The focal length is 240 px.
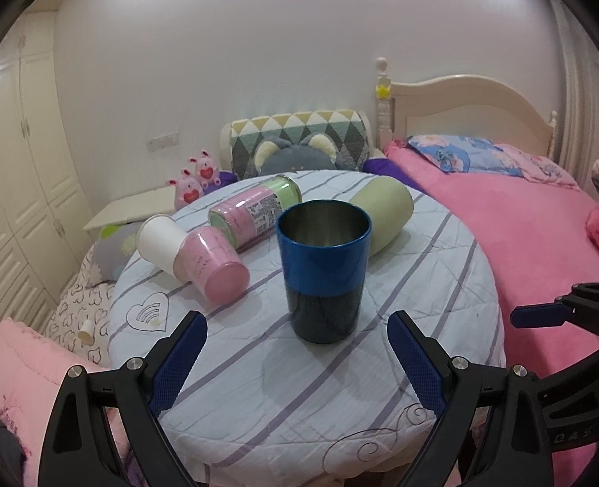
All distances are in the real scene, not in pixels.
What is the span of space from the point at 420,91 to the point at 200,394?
4.895 ft

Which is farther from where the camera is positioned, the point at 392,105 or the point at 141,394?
the point at 392,105

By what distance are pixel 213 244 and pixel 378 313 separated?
0.592ft

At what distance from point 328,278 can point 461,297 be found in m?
0.17

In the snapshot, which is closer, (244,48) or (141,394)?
(141,394)

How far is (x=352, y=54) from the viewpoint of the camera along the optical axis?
0.94 meters

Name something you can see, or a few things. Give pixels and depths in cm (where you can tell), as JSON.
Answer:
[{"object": "pink cup", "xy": [215, 263], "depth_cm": 22.2}, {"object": "olive green cup", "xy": [383, 218], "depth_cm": 26.3}, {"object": "white cup", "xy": [160, 241], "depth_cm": 26.3}, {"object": "pink bed", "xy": [516, 231]}, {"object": "pink-and-green bottle", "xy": [254, 210], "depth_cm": 31.2}, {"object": "grey plush", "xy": [297, 153], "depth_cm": 96.8}]

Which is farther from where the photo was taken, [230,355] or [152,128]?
[152,128]

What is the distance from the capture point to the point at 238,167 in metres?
1.10

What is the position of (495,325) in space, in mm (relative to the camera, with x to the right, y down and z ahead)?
(207, 85, 180)

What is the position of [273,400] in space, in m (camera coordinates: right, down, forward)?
(-0.020, 0.122, 0.158)

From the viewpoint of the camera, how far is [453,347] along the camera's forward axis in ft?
0.56

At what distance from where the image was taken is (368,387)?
0.16 metres

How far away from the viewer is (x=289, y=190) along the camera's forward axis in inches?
14.01

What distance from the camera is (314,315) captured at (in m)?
0.18

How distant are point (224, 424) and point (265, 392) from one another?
0.144 ft

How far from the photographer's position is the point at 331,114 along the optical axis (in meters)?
1.08

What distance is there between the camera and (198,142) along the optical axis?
123.9cm
